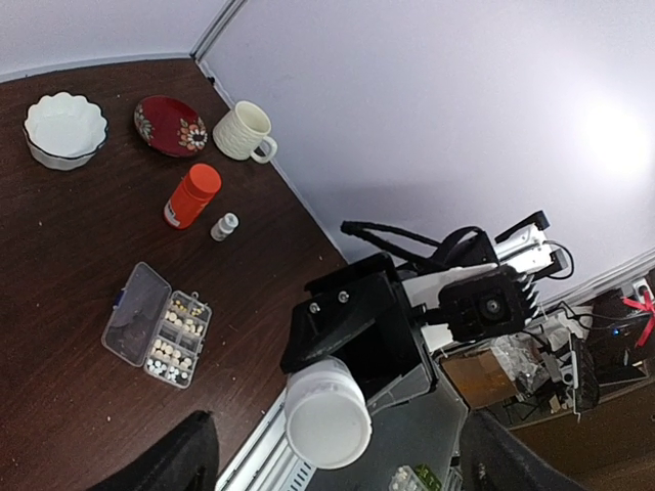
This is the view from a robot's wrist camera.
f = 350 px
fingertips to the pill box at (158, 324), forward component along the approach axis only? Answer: 10.6 inches
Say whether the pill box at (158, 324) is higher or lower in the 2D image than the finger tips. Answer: higher
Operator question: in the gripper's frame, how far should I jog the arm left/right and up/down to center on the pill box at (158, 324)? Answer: 9.5 inches left, 6.5 inches down
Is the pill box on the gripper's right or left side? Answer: left
